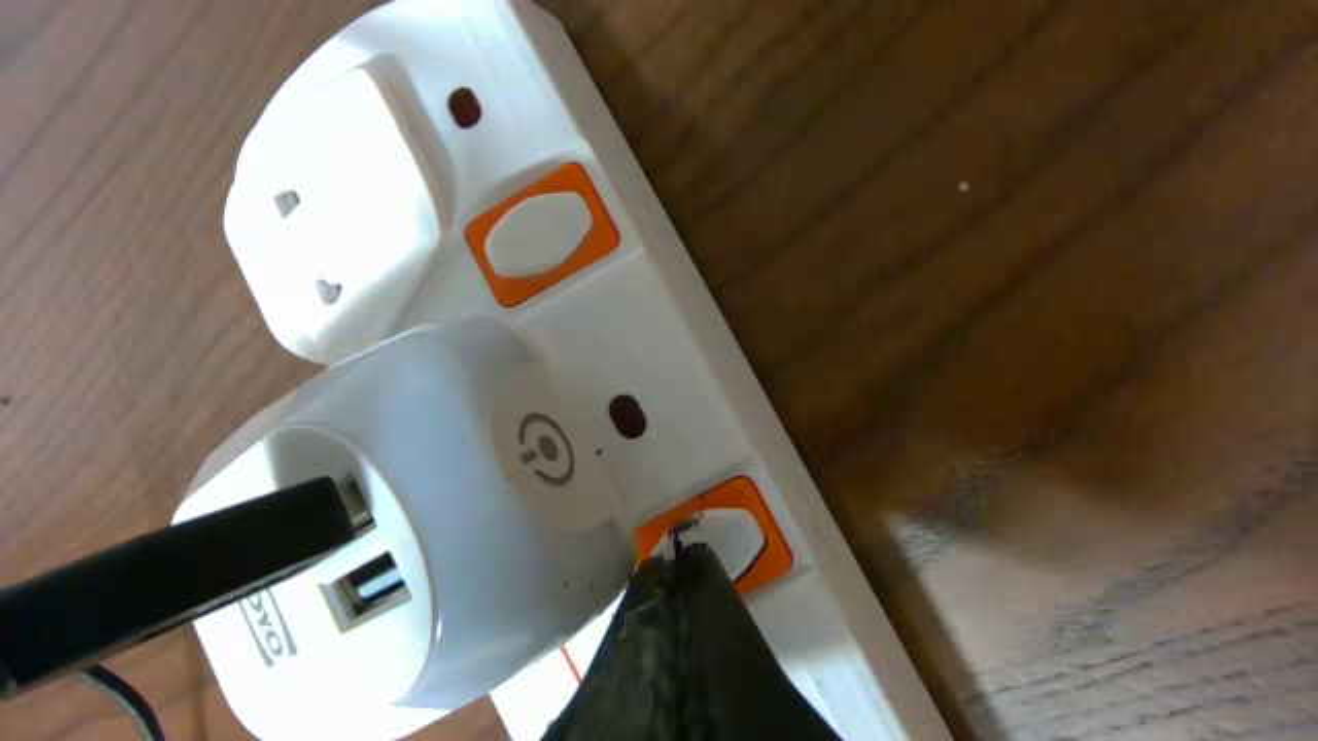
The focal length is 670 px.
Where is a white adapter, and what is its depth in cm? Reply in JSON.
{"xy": [487, 562], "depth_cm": 7.4}
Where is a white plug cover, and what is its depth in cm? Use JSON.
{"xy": [332, 213], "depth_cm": 11.4}
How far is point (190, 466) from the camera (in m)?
0.195
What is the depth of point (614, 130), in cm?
11.6
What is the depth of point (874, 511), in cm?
11.1
